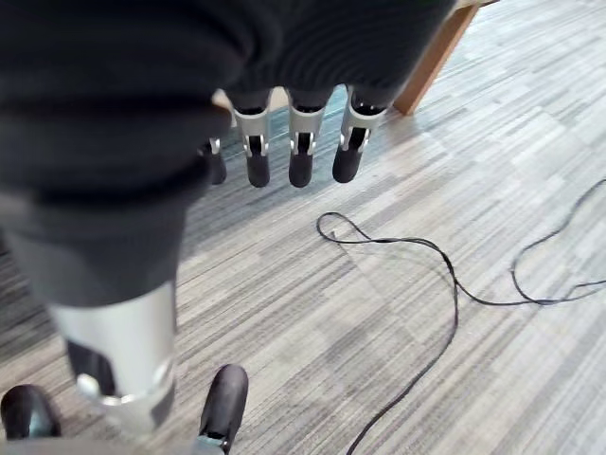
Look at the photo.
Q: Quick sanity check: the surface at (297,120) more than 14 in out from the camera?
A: no
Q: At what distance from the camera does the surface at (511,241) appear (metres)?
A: 0.782 m
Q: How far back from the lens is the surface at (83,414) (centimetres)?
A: 51.8 cm
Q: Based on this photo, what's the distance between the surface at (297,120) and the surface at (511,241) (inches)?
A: 33.2 in
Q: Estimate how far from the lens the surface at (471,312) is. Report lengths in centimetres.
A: 68.3 cm
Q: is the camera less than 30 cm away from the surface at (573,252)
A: no
